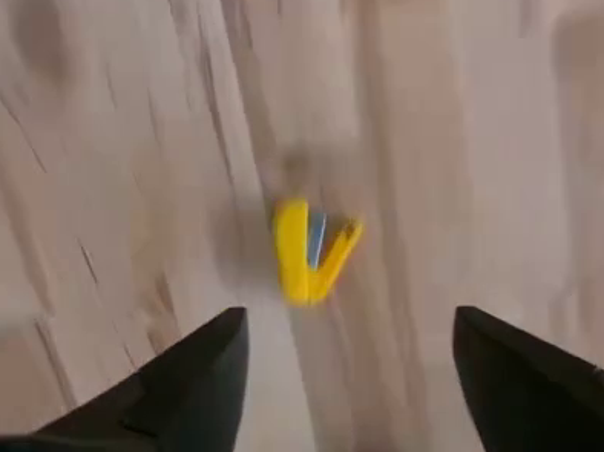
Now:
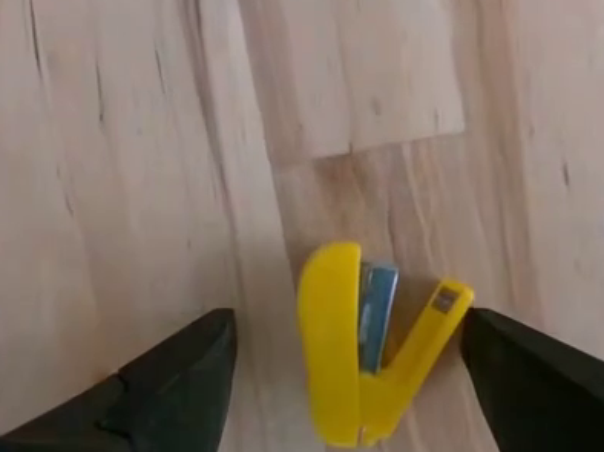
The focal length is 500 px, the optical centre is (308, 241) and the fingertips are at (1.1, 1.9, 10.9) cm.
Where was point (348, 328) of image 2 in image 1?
[302, 250]
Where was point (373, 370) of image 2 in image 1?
[314, 268]
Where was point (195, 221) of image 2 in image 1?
[210, 189]
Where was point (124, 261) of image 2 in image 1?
[170, 213]
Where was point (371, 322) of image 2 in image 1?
[312, 241]
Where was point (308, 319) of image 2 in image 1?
[281, 246]
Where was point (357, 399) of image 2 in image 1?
[307, 283]
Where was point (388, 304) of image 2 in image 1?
[321, 232]
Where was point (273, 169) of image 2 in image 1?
[255, 158]
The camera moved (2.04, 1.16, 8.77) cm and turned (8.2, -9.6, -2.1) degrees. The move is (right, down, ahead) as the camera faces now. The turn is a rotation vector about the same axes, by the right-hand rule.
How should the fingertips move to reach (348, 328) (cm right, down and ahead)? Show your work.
In image 1: (302, 250)
Lens distortion: small
Without the rotation = (302, 250) rotated by (-8.2, 9.6, 2.1) degrees = (385, 324)
Disparity in x = 385 − 348 = 37 px
Pixels from centre = 385 − 308 = 77 px
Depth = (focal length × move right − pixels from centre × move ahead) ÷ disparity = (500 × 2.04 − 77 × 8.77) ÷ 37 = (1020 − 675.29) ÷ 37 = 344.71 ÷ 37 = 9.3 cm
Right of the camera = (x − centre x) × depth ÷ focal length = (348 − 308) × 9.3 ÷ 500 = 0.7 cm
Down from the camera = (y − centre y) × depth ÷ focal length = (328 − 241) × 9.3 ÷ 500 = 1.6 cm
Offset = (right, down, depth) − fingertips = (0.7, 1.6, 9.3) − (1.1, 1.9, 10.9) = (-0.4, -0.3, -1.6) cm
Between the fingers? yes
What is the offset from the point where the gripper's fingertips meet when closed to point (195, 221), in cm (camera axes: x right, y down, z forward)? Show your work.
In image 1: (210, 189)
Lens distortion: small
Without the rotation = (210, 189) rotated by (-8.2, 9.6, 2.1) degrees = (296, 259)
Disparity in x = 296 − 195 = 101 px
Pixels from centre = 296 − 308 = -12 px
Depth = (focal length × move right − pixels from centre × move ahead) ÷ disparity = (500 × 2.04 − (-12) × 8.77) ÷ 101 = (1020 − (-105.24)) ÷ 101 = 1125.24 ÷ 101 = 11.1 cm
Right of the camera = (x − centre x) × depth ÷ focal length = (195 − 308) × 11.1 ÷ 500 = -2.5 cm
Down from the camera = (y − centre y) × depth ÷ focal length = (221 − 241) × 11.1 ÷ 500 = -0.4 cm
Offset = (right, down, depth) − fingertips = (-2.5, -0.4, 11.1) − (1.1, 1.9, 10.9) = (-3.6, -2.3, 0.2) cm
Between the fingers? no
